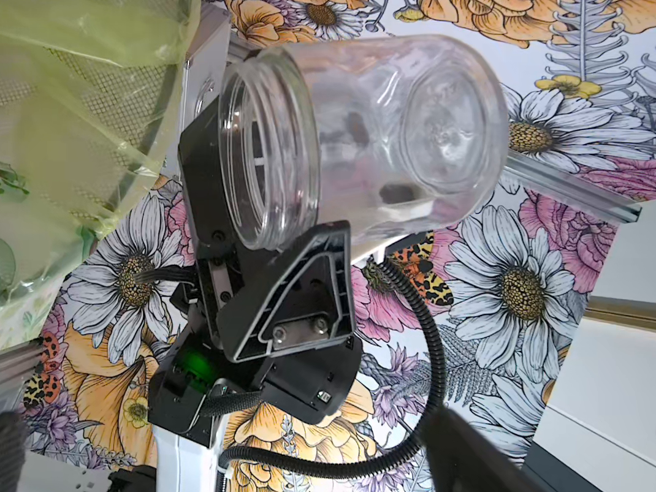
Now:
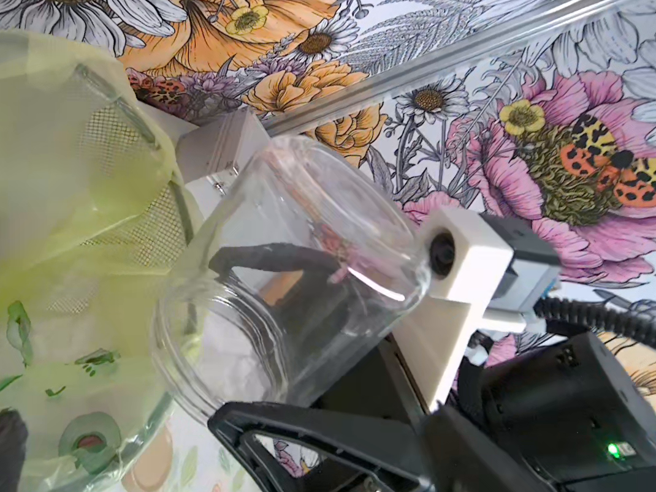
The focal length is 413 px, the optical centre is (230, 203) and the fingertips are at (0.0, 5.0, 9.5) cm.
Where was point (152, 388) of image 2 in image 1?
[59, 243]
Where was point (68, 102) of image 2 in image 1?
out of view
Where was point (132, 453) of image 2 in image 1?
[20, 295]
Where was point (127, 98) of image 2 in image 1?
out of view
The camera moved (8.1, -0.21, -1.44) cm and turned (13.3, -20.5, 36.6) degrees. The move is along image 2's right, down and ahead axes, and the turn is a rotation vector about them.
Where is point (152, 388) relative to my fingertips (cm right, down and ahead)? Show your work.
Match in image 1: (59, 243)
Lens distortion: small
Corrected for the turn = (59, 243) rotated by (-13.3, 20.5, -36.6) degrees = (288, 384)
Disparity in x = 288 − 152 = 136 px
Pixels from centre = 288 − 230 = 58 px
Depth = (focal length × move right − pixels from centre × move ahead) / disparity = (413 × 8.1 − 58 × (-1.44)) / 136 = (3345.3 − (-83.52)) / 136 = 3428.82 / 136 = 25.2 cm
Right of the camera ≈ -4.7 cm
Down from the camera ≈ 10.6 cm
Offset = (right, down, depth) − fingertips = (-4.7, 10.6, 25.2) − (0.0, 5.0, 9.5) = (-4.7, 5.6, 15.7) cm
Would closing now pinch that exact spot? no
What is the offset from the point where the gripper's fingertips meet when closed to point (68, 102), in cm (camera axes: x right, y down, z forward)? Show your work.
Match in image 1: out of view, so can't triangulate
Depth ≈ 27.5 cm
Right of the camera ≈ -10.8 cm
Down from the camera ≈ -6.3 cm
Offset = (right, down, depth) − fingertips = (-10.8, -6.3, 27.5) − (0.0, 5.0, 9.5) = (-10.8, -11.3, 18.0) cm
Would closing now pinch that exact spot? no
